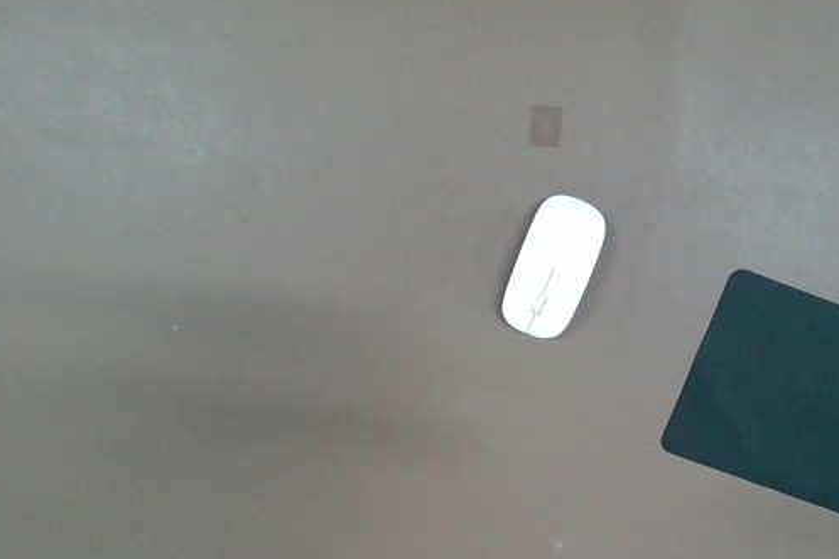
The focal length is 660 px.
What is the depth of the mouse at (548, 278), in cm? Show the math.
Physical size ≈ 11.4 cm
Endpoints: (527, 334), (580, 199)
Apparent size = √((580 - 527)² + (334 - 199)²) = 145 px
Distance = focal length × physical size / apparent size = 660 × 11.4 / 145 = 51.9 cm
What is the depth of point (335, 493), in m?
0.574
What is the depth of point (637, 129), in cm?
50.5
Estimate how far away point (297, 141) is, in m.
0.516
